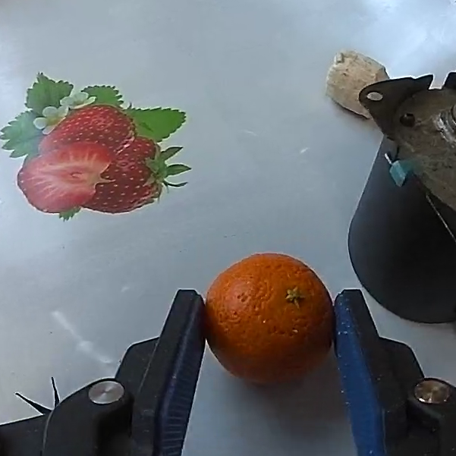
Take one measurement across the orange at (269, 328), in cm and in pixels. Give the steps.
Real size ≈ 3.4 cm
Edges: (267, 253), (271, 383)
Size in pixels = √((271 − 267)² + (383 − 253)²) = 130 px
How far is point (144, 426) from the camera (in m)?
0.071
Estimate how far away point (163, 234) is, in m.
0.158
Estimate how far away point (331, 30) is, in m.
0.237
